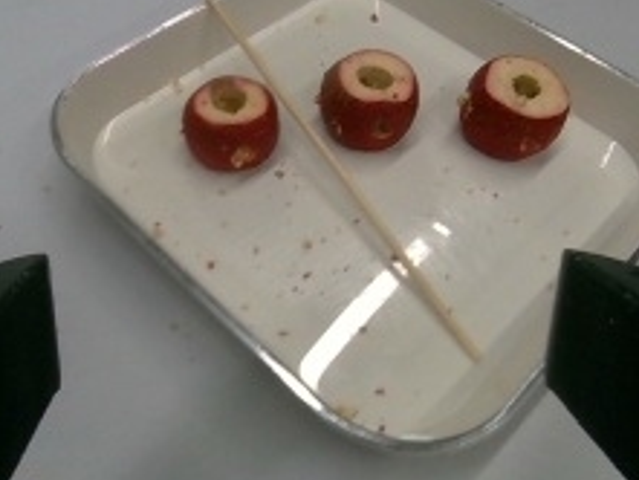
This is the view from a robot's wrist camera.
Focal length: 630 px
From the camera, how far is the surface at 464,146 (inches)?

around 8 in

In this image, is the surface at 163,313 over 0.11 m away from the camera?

yes

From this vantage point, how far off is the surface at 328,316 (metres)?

around 0.17 m

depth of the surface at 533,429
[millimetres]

around 159 mm

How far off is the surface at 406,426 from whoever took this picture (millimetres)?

around 151 mm

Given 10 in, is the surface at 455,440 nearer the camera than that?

yes

